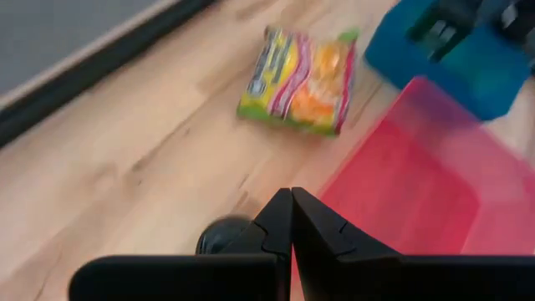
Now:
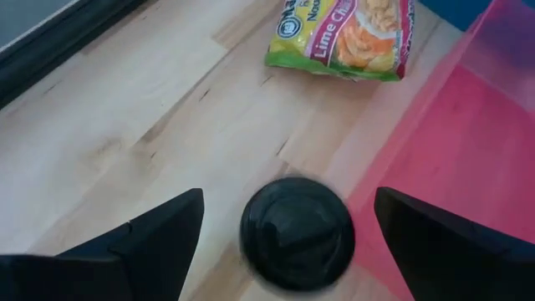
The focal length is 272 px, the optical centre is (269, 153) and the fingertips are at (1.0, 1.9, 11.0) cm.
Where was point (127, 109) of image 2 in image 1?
[122, 142]
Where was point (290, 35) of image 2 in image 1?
[257, 94]
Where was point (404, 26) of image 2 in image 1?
[344, 93]
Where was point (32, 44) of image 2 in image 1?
[48, 87]
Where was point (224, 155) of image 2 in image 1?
[197, 185]
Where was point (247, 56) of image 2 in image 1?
[223, 104]
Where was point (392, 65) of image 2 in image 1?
[332, 124]
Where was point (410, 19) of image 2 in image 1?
[350, 88]
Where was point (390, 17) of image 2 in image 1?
[335, 85]
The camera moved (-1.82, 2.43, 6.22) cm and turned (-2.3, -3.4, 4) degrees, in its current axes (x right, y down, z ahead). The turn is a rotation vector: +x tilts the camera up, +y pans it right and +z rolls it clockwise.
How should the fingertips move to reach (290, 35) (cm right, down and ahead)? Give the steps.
Match in image 1: (257, 94)
Lens distortion: small
With the camera's turn undone = (257, 94) rotated by (2.3, 3.4, -4) degrees = (269, 83)
Shift in y = 83 − 35 = 48 px
Pixels from centre = 83 − 153 = -70 px
Depth = (focal length × move down − pixels from centre × move ahead) / shift = (272 × 2.43 − (-70) × 6.22) / 48 = (660.96 − (-435.4)) / 48 = 1096.36 / 48 = 22.8 cm
Right of the camera = (x − centre x) × depth / focal length = (290 − 269) × 22.8 / 272 = 1.8 cm
Down from the camera = (y − centre y) × depth / focal length = (35 − 153) × 22.8 / 272 = -9.9 cm
From the fingertips = (right, down, depth) − fingertips = (1.8, -9.9, 22.8) − (1.0, 1.9, 11.0) = (0.8, -11.8, 11.8) cm
Between the fingers? no
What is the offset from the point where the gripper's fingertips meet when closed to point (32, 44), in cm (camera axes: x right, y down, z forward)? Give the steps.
Match in image 1: (48, 87)
Lens distortion: small
With the camera's turn undone = (48, 87) rotated by (2.3, 3.4, -4) degrees = (68, 93)
Shift in y = 93 − 44 = 49 px
Pixels from centre = 93 − 153 = -60 px
Depth = (focal length × move down − pixels from centre × move ahead) / shift = (272 × 2.43 − (-60) × 6.22) / 49 = (660.96 − (-373.2)) / 49 = 1034.16 / 49 = 21.1 cm
Right of the camera ≈ -18.7 cm
Down from the camera ≈ -8.5 cm
From the fingertips = (right, down, depth) − fingertips = (-18.7, -8.5, 21.1) − (1.0, 1.9, 11.0) = (-19.7, -10.4, 10.1) cm
Between the fingers? no
